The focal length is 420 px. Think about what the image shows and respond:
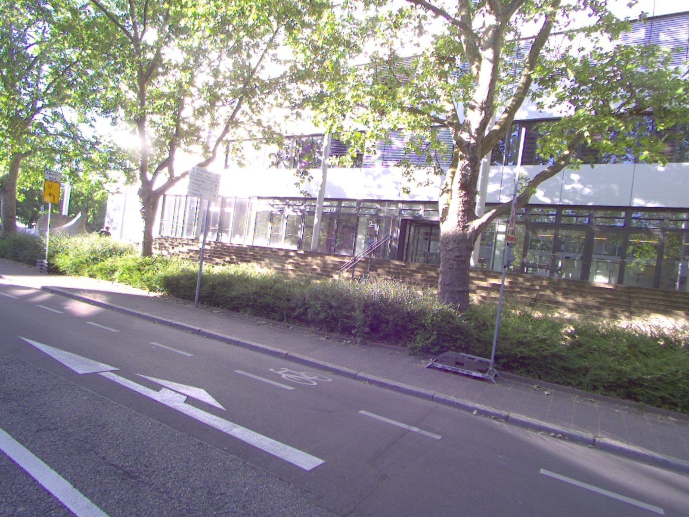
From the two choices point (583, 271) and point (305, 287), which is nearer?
point (305, 287)

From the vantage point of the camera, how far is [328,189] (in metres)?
24.9

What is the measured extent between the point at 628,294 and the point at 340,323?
403 inches

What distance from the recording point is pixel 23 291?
35.4 feet

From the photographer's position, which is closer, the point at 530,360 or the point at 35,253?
the point at 530,360

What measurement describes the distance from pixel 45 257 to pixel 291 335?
11.8 meters

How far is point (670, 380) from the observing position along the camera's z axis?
22.2 ft

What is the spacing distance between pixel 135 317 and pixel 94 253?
6.60m

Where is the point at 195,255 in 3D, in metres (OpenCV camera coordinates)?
(-7.81, -0.13, 21.82)

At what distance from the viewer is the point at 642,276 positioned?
20.5 m

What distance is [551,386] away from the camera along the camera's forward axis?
715cm

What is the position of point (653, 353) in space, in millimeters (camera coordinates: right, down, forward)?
(5246, 1553, 7482)

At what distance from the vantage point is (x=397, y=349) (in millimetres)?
8445

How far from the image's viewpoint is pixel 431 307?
8.55m

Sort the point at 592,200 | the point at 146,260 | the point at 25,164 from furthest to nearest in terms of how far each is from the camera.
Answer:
the point at 25,164
the point at 592,200
the point at 146,260

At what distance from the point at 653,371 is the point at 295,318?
6.72m

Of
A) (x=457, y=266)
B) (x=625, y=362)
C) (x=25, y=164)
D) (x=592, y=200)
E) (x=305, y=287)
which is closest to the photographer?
(x=625, y=362)

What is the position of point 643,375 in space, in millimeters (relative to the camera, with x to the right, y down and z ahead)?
(4625, 1758, 6795)

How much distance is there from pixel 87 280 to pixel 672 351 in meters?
15.6

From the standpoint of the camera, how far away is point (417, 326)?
27.4 feet

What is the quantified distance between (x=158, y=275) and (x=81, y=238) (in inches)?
319

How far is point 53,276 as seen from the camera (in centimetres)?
1419

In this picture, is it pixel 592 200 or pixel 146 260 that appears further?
pixel 592 200
